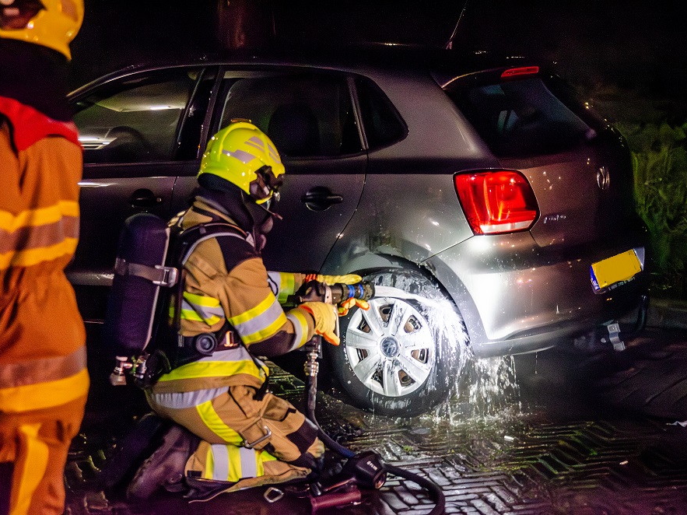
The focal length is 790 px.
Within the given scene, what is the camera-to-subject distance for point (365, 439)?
13.8ft

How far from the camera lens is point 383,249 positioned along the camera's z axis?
4.20m

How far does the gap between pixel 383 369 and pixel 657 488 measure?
1471 mm

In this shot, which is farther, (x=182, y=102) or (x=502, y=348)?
(x=182, y=102)

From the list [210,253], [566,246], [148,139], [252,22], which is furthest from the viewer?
[252,22]

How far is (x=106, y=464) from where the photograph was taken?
3.56 m

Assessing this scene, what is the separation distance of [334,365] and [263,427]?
1.01m

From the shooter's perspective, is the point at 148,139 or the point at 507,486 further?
the point at 148,139

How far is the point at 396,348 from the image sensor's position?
427 cm

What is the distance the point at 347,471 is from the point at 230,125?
5.33 ft

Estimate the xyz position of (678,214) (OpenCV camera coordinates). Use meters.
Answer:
(3.00, -0.39, 7.12)

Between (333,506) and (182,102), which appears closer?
(333,506)

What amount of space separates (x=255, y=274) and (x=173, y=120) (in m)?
2.69

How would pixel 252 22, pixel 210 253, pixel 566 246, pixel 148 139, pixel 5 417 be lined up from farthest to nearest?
pixel 252 22, pixel 148 139, pixel 566 246, pixel 210 253, pixel 5 417

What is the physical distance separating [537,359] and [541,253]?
1.75 metres

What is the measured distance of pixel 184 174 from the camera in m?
4.46

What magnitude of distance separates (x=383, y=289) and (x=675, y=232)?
3.88m

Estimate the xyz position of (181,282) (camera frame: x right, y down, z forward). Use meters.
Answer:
(-0.66, 0.10, 3.22)

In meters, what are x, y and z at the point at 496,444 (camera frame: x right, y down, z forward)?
(0.79, 0.97, 4.11)

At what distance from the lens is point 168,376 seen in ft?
11.0

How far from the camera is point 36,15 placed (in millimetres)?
2148

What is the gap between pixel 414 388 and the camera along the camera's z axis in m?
4.27

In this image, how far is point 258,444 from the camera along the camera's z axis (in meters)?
3.45
